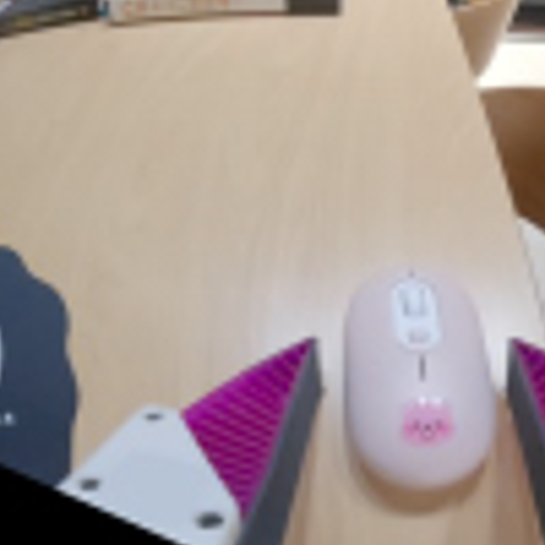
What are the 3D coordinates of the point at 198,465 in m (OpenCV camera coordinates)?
(-0.019, 0.044, 0.102)

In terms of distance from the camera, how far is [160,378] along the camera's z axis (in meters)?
0.23

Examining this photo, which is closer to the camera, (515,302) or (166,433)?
(166,433)

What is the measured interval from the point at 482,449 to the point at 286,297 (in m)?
0.12

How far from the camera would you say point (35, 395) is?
22.6 centimetres

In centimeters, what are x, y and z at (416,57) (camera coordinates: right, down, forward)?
(11.7, -18.0, 35.8)

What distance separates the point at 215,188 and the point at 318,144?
0.07 m

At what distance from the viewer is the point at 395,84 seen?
0.34 metres

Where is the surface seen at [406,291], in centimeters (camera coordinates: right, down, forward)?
(5.7, 0.9, 20.3)

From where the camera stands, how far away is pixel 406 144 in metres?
0.30

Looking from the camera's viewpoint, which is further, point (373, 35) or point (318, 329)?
point (373, 35)

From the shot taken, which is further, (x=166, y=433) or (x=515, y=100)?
(x=515, y=100)

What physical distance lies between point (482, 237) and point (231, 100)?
0.697ft

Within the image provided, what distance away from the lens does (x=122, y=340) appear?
244 mm

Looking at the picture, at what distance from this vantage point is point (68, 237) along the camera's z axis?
290 millimetres

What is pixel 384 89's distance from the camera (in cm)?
33.5

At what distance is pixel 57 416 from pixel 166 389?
65 mm

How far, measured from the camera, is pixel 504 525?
0.16 metres

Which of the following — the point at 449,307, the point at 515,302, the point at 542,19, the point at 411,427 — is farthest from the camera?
the point at 542,19

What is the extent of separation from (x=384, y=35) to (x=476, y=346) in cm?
31.8

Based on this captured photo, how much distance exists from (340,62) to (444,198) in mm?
168

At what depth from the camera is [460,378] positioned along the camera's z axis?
169 mm

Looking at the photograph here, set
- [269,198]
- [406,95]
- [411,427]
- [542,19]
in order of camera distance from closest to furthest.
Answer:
[411,427], [269,198], [406,95], [542,19]
